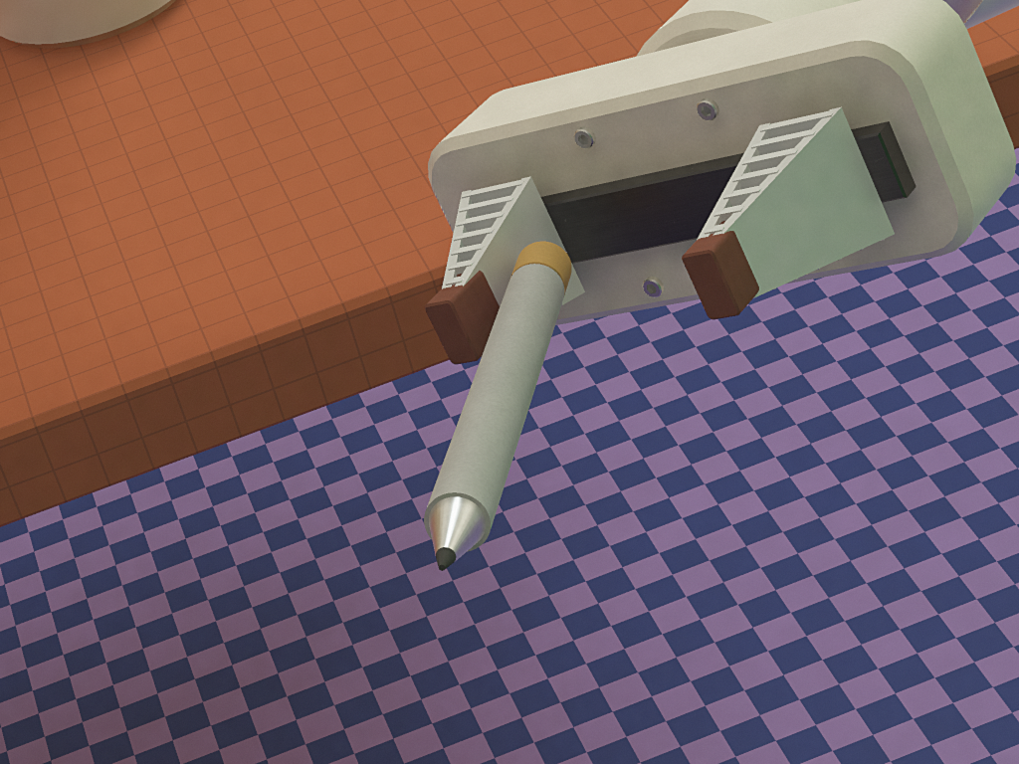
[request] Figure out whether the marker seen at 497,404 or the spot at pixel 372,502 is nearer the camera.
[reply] the marker seen at 497,404
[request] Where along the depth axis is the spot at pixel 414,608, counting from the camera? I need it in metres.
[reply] around 2.06 m
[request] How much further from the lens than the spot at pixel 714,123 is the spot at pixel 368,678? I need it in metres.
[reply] around 1.39 m
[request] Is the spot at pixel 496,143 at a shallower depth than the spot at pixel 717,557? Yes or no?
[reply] yes
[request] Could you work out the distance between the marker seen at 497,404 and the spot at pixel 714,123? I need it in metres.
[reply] around 0.10 m
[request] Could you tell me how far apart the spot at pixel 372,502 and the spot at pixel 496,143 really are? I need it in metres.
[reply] around 1.53 m
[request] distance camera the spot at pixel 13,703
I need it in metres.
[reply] around 2.07 m
